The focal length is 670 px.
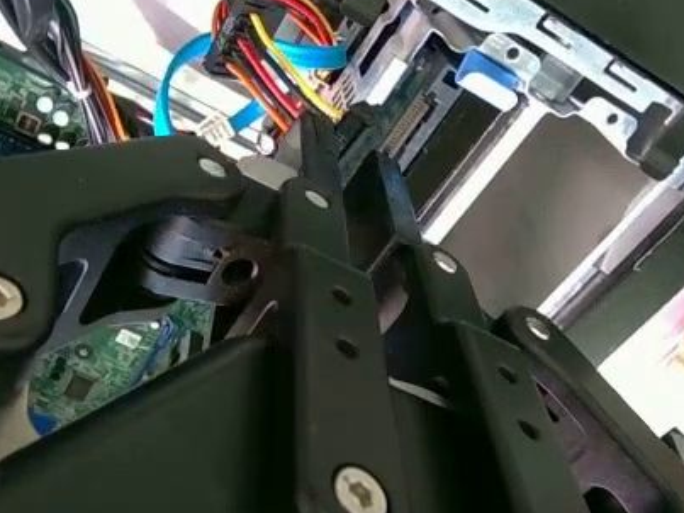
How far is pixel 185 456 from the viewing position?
69 mm

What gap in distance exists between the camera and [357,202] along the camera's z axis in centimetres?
15.4

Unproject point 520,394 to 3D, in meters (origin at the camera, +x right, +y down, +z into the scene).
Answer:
(0.024, 0.019, 0.094)

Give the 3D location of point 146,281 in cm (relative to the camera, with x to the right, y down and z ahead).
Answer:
(-3.1, 0.4, 10.6)

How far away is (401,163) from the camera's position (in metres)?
0.198

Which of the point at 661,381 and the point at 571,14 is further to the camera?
the point at 661,381

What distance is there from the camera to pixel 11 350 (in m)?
0.064

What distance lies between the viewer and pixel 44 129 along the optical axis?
318 millimetres

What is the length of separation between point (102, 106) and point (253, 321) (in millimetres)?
193

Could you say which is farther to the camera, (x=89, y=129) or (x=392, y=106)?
(x=89, y=129)

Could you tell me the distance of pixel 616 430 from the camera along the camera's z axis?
0.347ft

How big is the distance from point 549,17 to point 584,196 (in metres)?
0.100

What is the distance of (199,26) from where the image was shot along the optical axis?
0.318 metres

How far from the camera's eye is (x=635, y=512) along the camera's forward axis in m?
0.100

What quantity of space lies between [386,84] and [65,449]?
149 millimetres

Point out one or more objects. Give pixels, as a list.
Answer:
- coloured power wires (275,48)

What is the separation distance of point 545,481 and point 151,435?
1.77 inches

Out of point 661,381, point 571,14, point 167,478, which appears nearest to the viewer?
point 167,478
